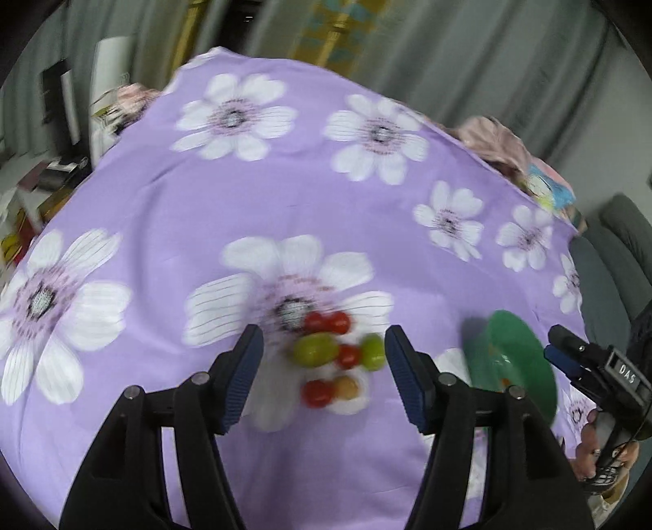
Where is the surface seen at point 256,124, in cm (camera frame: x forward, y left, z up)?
(44.7, 14.7, 29.6)

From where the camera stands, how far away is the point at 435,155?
0.533 m

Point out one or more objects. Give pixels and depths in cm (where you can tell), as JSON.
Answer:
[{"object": "bowl", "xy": [518, 358], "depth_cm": 32.3}, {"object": "purple cloth", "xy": [244, 195], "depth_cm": 36.6}, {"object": "grey sofa", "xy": [619, 253]}]

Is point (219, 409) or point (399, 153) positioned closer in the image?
point (219, 409)

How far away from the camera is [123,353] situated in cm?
16.2

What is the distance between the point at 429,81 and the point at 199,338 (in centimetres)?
111.0

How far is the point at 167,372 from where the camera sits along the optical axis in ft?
0.569

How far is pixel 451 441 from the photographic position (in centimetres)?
4.6

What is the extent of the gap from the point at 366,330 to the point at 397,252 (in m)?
0.169

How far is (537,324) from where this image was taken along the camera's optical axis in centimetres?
53.4

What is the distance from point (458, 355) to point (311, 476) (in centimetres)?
22.9

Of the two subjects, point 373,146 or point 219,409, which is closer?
point 219,409

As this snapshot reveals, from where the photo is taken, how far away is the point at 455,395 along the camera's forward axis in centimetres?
6.3

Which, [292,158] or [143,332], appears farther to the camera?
[292,158]

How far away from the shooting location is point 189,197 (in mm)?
315

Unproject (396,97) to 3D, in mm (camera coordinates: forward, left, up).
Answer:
(808, -280, 681)

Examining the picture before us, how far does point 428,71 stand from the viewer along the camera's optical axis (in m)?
0.709

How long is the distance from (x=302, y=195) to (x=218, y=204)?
0.506 feet
